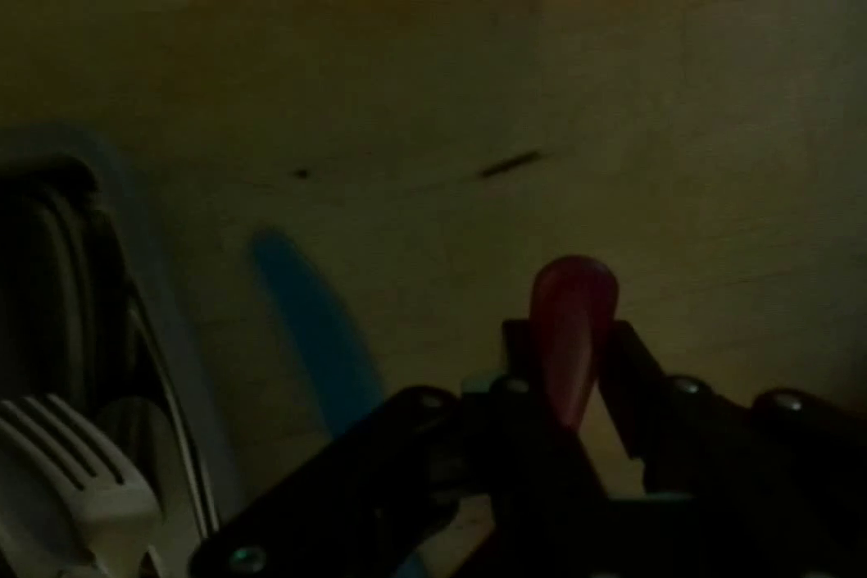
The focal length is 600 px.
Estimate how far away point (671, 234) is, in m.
0.210
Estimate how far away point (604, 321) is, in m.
0.157
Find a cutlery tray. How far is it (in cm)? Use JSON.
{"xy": [179, 353], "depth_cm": 15.8}
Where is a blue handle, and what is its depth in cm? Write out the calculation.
Pixel: (310, 328)
Opposite edges: (291, 338), (347, 313)
Size in the image = √((347 - 291)² + (338 - 313)²) = 61 px
Actual size ≈ 2.1 cm
Distance = focal length × actual size / size in the image = 600 × 2.1 / 61 = 20.7 cm
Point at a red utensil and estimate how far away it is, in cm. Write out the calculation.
Pixel: (569, 361)
Opposite edges: (531, 334), (603, 350)
Size in the image = √((603 - 531)² + (350 - 334)²) = 74 px
Actual size ≈ 2.0 cm
Distance = focal length × actual size / size in the image = 600 × 2.0 / 74 = 16.2 cm
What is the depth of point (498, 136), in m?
0.192
